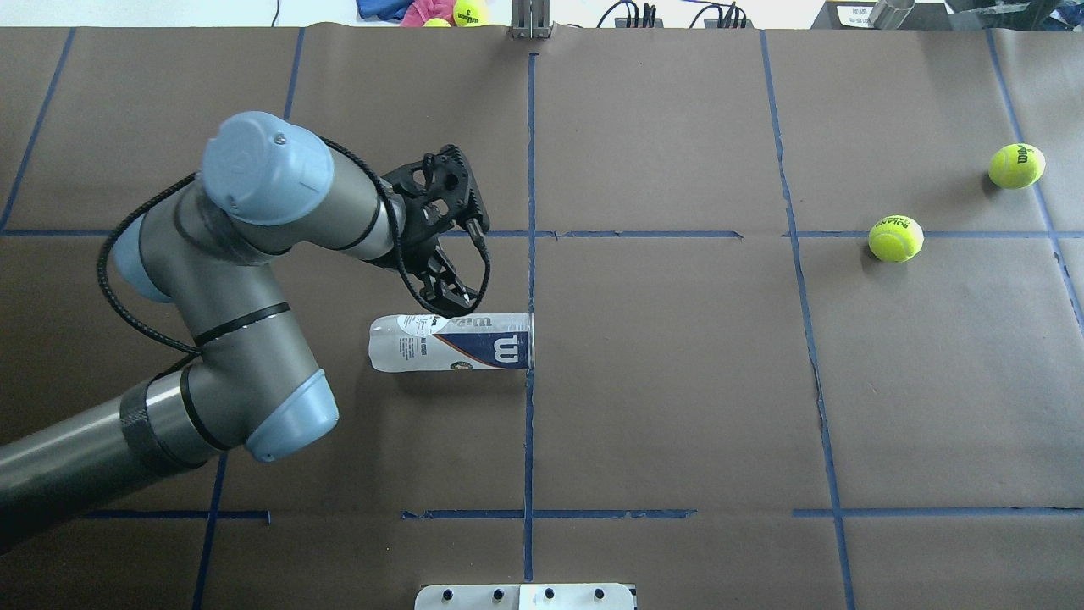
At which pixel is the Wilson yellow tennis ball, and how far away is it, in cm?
(1014, 165), 89.1 cm
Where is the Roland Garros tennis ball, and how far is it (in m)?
(893, 238), 0.837 m
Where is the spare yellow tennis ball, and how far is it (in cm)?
(467, 13), 112.0 cm
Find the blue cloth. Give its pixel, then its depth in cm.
(369, 10), 117.4 cm
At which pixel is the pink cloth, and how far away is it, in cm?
(421, 11), 115.9 cm
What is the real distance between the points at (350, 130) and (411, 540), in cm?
63.9
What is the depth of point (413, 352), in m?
0.764
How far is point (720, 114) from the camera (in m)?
0.980
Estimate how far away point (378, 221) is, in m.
0.489
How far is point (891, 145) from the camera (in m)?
0.960
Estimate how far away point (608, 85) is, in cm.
99.3
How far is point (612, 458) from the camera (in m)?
0.784
